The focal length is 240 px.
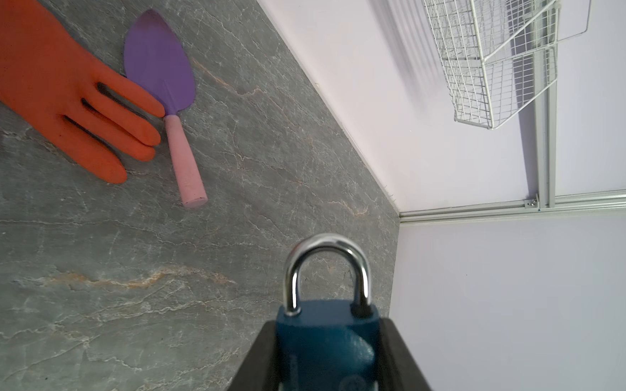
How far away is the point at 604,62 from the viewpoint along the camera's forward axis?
0.363m

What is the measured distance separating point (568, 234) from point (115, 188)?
89.8cm

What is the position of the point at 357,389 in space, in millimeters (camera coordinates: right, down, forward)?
(16, 65, 85)

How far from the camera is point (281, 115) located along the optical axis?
0.447m

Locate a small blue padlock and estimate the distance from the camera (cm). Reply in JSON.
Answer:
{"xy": [327, 354], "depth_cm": 8.2}

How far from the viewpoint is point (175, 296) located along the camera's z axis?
0.279 m

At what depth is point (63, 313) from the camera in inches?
8.47

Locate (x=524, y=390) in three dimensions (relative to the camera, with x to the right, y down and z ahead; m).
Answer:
(0.447, 0.385, 0.482)

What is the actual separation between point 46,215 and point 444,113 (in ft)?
2.113

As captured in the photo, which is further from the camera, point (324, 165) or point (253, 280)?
point (324, 165)

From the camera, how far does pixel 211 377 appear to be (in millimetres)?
297

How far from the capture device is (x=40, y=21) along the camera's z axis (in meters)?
0.213

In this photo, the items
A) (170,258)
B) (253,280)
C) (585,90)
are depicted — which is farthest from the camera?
(585,90)

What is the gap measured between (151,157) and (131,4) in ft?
0.554

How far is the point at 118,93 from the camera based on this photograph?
9.95 inches

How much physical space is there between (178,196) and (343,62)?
411 mm

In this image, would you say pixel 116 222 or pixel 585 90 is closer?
pixel 116 222

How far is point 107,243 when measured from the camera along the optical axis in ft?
0.795
